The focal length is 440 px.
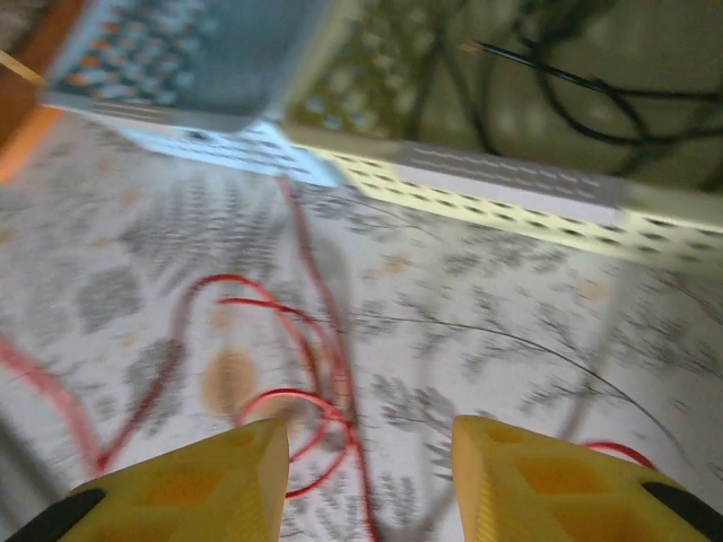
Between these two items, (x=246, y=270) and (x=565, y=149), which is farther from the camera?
(x=246, y=270)

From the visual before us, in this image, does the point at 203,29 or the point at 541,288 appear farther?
the point at 203,29

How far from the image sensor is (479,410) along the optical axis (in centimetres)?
20.5

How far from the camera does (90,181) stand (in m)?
0.39

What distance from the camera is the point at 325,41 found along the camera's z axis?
0.669 feet

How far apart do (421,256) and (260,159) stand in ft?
0.37

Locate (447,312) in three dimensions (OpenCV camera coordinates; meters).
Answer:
(0.042, 0.021, 0.225)

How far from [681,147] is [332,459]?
225 millimetres

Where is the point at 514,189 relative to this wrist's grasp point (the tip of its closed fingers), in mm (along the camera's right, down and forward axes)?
(48, -62, 50)

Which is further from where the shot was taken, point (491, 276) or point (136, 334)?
point (136, 334)

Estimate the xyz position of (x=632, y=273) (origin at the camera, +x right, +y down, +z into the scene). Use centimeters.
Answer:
(12.0, 0.1, 19.7)

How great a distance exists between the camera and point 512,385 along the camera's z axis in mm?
202

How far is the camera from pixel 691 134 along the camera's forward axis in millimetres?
201

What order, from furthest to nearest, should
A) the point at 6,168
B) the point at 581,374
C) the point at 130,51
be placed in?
the point at 6,168 → the point at 130,51 → the point at 581,374

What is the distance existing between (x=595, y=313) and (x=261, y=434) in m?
0.17

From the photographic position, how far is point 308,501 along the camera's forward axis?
0.731ft

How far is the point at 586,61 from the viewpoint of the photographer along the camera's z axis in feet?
0.77

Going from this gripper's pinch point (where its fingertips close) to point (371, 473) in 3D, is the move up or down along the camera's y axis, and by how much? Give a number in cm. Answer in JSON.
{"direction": "down", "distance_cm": 6.4}

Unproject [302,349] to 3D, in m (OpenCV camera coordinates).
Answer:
(-0.036, 0.045, 0.252)

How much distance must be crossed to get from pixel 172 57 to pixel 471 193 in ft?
1.04

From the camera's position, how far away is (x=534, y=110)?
0.24 meters

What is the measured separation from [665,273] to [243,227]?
242 mm

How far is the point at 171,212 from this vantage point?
1.092 feet

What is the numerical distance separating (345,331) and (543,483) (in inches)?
7.01

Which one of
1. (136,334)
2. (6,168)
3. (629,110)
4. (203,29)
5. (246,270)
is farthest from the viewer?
(6,168)

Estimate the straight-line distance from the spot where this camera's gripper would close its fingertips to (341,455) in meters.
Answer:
0.14

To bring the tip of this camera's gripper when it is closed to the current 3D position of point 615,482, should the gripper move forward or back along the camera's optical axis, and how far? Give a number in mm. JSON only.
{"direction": "back", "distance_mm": 31}
